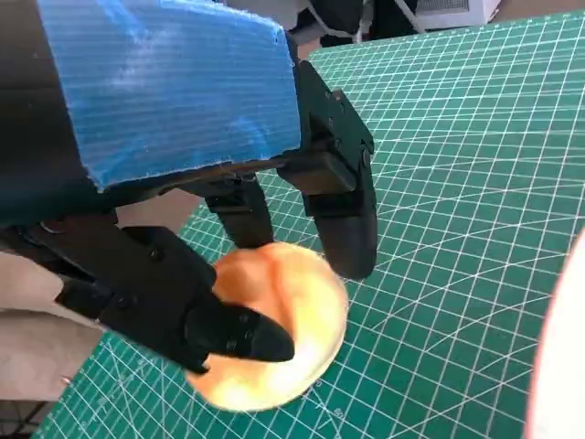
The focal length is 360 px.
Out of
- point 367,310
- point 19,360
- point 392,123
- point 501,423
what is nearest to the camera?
point 501,423

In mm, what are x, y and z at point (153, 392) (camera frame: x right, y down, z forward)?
(-77, 95, 197)

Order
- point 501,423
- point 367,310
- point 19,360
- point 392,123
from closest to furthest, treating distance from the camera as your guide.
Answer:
point 501,423 < point 367,310 < point 392,123 < point 19,360

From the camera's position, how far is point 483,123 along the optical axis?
0.207 m

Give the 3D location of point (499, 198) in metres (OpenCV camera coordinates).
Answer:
(0.102, -0.011, 0.175)

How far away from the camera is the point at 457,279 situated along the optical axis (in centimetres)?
16.1

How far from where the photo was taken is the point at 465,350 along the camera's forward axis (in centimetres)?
14.3

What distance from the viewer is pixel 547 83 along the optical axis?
0.203 meters

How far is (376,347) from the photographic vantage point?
0.522ft

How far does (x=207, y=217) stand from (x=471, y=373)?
0.196 m

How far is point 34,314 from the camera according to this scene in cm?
53.3

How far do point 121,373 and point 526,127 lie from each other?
0.272m

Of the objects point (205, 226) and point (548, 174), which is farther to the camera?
point (205, 226)

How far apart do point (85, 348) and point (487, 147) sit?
2.032ft

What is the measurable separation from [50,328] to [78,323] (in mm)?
43

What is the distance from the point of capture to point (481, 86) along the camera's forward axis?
22.5 centimetres

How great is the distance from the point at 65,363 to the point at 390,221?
1.860 ft

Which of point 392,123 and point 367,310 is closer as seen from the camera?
point 367,310

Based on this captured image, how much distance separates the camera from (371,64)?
295 millimetres

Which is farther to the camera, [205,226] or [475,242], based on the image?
[205,226]

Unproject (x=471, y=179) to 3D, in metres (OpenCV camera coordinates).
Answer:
(0.095, -0.022, 0.188)

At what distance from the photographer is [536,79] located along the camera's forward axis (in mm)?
209

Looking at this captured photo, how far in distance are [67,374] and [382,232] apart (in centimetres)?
57.1
